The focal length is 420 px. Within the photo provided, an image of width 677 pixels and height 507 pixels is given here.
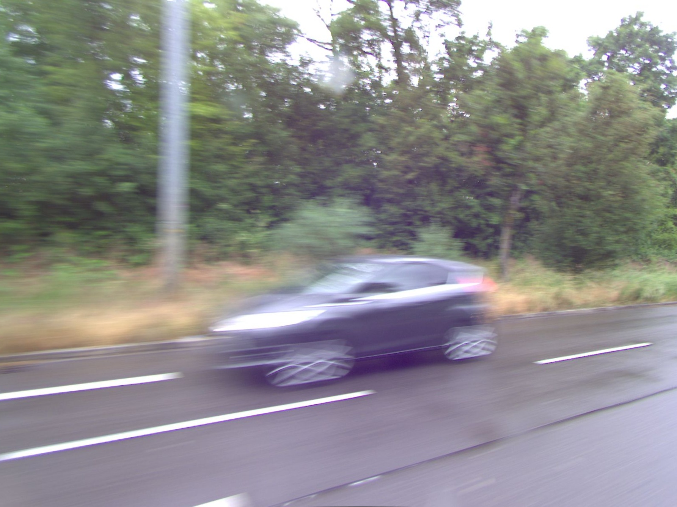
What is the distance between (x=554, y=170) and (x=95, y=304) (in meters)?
12.6

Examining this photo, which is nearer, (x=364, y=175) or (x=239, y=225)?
(x=239, y=225)

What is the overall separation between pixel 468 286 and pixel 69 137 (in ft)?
40.5

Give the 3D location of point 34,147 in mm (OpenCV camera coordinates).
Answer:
(-8108, -2723, 11696)

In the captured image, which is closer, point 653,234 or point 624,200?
point 624,200

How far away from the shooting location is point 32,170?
1290 centimetres

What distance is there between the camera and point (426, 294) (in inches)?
217

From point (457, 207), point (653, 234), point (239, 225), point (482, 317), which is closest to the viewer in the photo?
point (482, 317)

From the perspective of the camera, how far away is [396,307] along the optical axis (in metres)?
5.25

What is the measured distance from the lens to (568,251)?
44.0 feet

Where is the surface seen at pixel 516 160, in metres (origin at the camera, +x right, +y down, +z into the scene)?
(5.01, -2.51, 11.42)

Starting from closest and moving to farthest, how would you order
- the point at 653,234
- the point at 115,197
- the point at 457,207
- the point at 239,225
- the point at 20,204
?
1. the point at 20,204
2. the point at 115,197
3. the point at 239,225
4. the point at 457,207
5. the point at 653,234

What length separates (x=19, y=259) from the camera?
37.6ft

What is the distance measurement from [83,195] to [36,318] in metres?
8.60

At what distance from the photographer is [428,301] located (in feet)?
18.2

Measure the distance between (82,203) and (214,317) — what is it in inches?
425

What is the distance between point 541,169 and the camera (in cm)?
1282

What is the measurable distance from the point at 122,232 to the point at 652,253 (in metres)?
33.3

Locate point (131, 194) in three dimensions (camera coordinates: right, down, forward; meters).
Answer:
(-6.76, -1.84, 14.11)

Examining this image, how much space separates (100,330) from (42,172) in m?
7.41

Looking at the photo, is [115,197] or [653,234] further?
[653,234]

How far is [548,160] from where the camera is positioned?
13.0 m

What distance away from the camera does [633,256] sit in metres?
27.4
